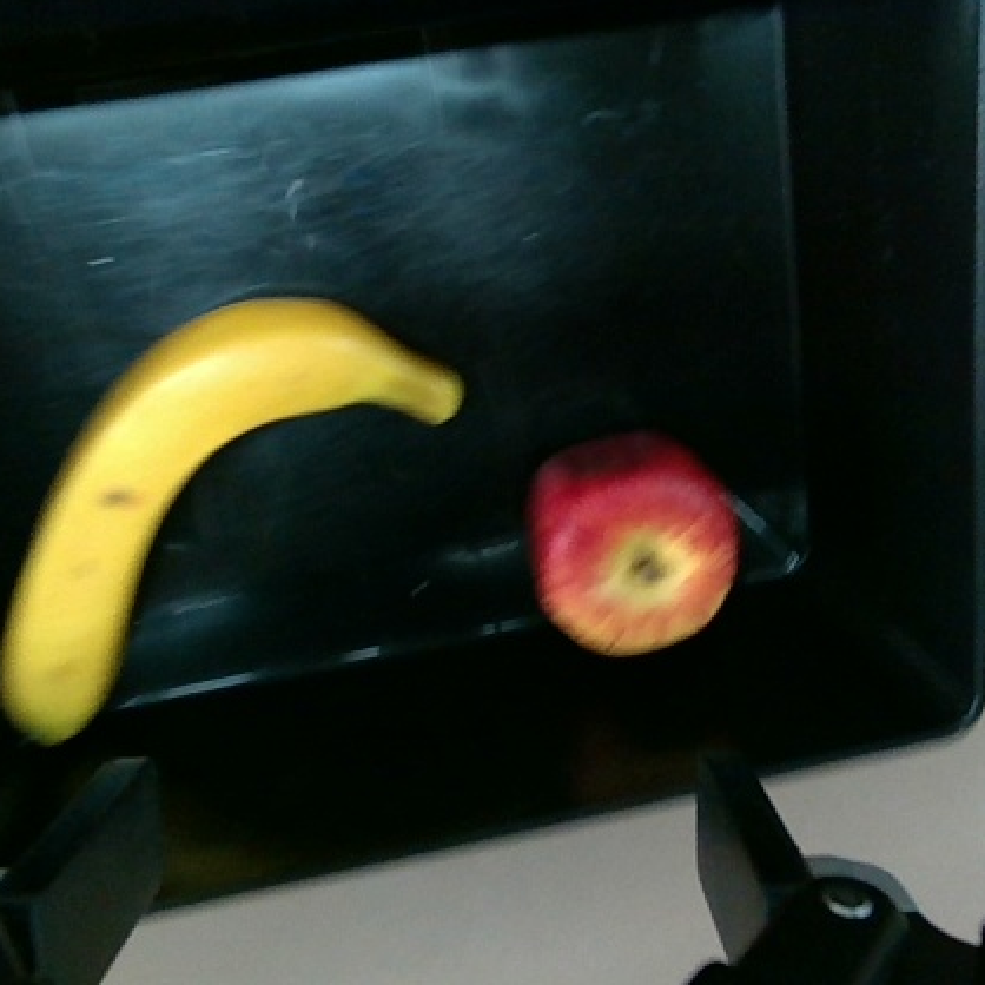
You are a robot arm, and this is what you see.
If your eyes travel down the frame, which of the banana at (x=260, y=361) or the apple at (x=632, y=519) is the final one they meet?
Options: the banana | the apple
the apple
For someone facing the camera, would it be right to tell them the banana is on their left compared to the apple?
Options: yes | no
no
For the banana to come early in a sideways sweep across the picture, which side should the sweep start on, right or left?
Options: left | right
left
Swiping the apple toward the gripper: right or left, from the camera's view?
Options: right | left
left
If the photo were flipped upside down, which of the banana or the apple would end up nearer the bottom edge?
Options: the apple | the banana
the banana
